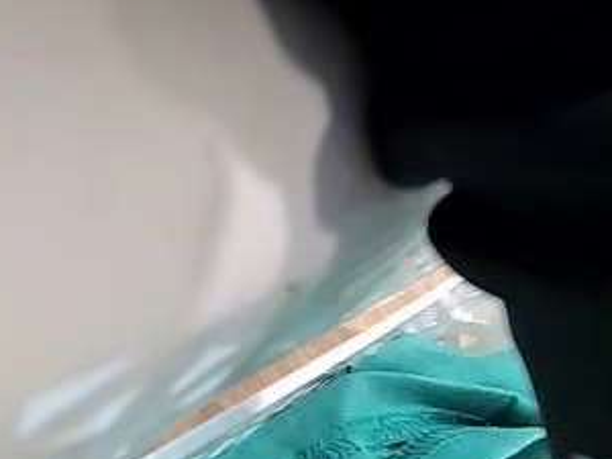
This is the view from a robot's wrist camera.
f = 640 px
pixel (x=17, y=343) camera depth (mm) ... 51
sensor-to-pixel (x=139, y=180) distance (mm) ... 50
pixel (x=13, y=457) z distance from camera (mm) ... 65
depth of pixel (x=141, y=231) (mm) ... 53
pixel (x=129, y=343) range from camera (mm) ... 62
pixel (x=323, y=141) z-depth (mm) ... 65
